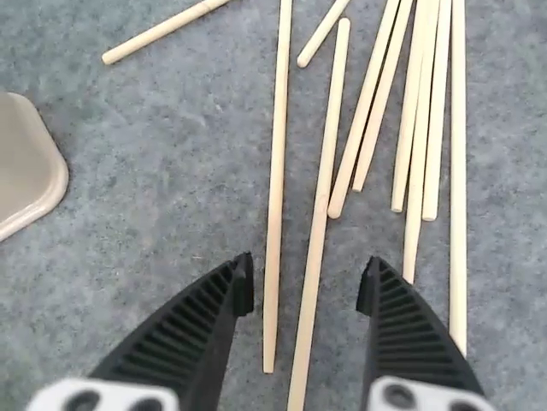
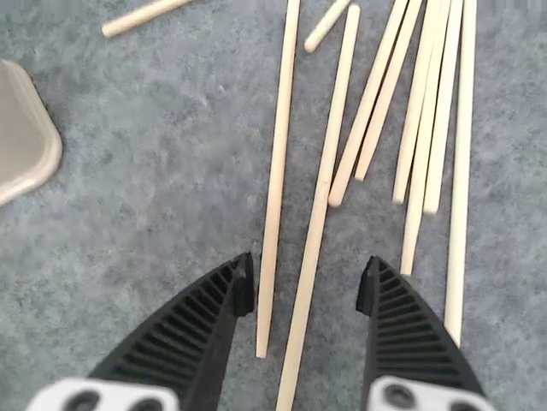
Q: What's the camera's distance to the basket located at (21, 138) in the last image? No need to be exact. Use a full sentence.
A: The camera depth at the basket located at (21, 138) in the last image is 16 cm.
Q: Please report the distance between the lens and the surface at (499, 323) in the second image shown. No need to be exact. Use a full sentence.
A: The surface at (499, 323) in the second image shown is at a depth of 15 cm.
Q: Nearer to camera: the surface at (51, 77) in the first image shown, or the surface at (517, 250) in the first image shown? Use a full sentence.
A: Between the surface at (51, 77) in the first image shown and the surface at (517, 250) in the first image shown, the one closer to the camera is the surface at (517, 250) in the first image shown.
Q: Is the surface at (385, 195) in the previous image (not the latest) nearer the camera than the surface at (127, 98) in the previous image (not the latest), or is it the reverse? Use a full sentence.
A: Between the surface at (385, 195) in the previous image (not the latest) and the surface at (127, 98) in the previous image (not the latest), the lens is nearest to the surface at (385, 195) in the previous image (not the latest).
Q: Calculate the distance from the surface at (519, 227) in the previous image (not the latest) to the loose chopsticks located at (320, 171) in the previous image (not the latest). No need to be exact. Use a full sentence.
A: A string stretched from the surface at (519, 227) in the previous image (not the latest) to the loose chopsticks located at (320, 171) in the previous image (not the latest) would measure 8 cm.
